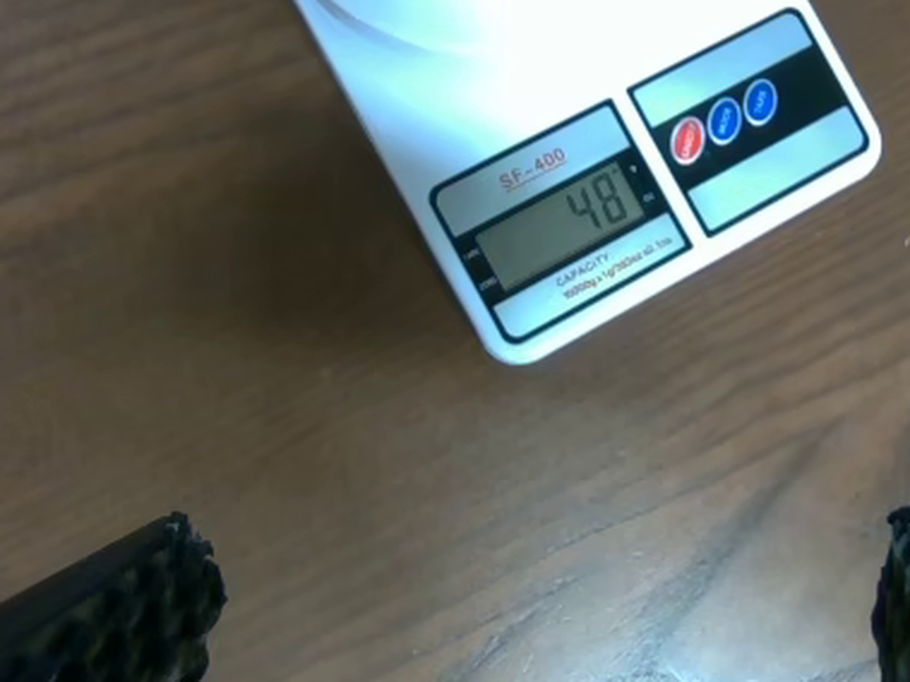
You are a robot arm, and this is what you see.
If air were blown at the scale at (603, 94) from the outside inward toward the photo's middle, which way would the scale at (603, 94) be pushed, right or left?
Left
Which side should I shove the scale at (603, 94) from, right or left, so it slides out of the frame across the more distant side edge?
Right
